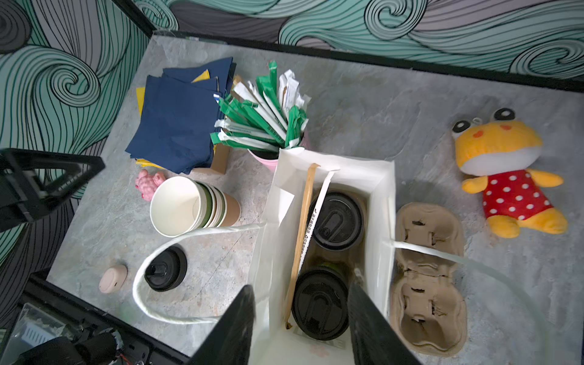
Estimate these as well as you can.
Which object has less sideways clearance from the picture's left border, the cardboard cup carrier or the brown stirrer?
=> The brown stirrer
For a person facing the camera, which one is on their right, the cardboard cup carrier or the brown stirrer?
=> The brown stirrer
